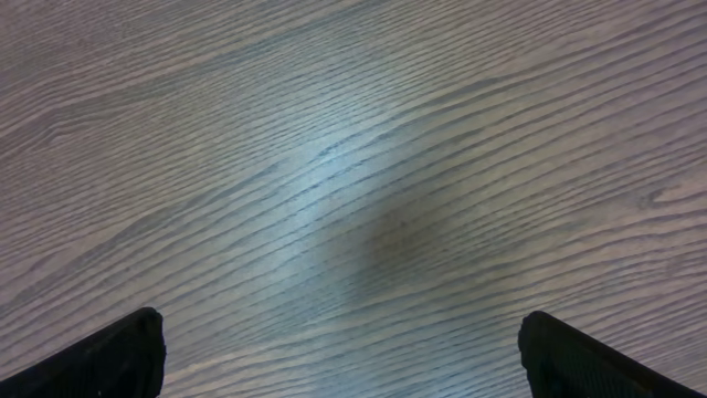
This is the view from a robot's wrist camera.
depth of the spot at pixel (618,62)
about 252 mm
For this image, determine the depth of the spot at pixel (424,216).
about 261 mm
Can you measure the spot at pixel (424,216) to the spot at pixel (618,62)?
about 175 mm
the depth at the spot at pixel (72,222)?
about 275 mm
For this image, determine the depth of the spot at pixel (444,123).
about 259 mm
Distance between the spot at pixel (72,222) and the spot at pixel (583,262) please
about 385 mm
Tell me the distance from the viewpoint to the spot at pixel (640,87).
about 251 mm
